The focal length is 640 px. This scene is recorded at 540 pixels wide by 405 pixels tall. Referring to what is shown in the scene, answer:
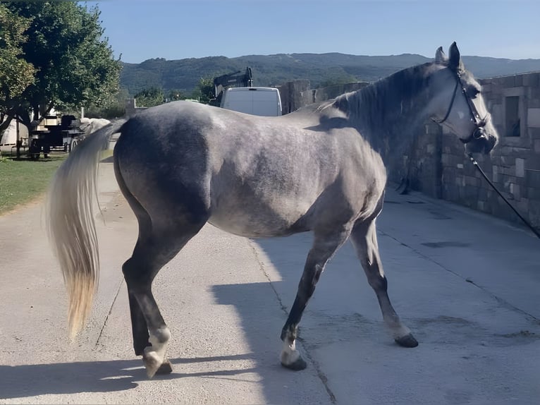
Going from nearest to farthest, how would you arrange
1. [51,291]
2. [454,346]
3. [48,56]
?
[454,346], [51,291], [48,56]

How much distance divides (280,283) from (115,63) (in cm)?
2446

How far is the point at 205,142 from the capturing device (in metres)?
3.92

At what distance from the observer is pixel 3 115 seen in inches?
967

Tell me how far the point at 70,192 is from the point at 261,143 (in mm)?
1264

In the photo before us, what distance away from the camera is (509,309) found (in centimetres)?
571

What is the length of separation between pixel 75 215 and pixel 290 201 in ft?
4.54

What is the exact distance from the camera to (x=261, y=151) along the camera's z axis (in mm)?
4051

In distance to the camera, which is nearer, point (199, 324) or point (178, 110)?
point (178, 110)

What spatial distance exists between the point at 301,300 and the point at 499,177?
7684 millimetres

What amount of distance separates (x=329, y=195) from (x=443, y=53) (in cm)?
158

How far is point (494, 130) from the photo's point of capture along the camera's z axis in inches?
193

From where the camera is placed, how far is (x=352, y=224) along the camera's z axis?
14.2 ft

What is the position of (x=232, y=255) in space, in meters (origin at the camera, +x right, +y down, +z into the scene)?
(-0.48, 0.67, 8.19)

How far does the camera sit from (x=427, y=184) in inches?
576

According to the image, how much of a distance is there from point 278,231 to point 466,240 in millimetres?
5702

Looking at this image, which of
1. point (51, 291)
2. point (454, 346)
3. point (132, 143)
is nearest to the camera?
point (132, 143)

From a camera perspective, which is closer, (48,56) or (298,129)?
(298,129)

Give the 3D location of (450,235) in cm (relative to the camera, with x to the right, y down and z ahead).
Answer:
(274, 50, 968)

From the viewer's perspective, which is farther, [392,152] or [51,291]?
[51,291]

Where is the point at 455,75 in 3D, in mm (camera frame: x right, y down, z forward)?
(1389, -950, 4801)

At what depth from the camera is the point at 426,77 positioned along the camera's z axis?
15.8 feet

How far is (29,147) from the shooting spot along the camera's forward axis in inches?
994
